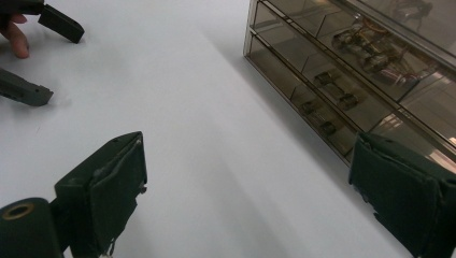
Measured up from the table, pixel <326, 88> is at 47mm.
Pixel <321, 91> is 40mm above the table.
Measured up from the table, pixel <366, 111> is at 53mm.
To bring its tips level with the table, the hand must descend 80mm.
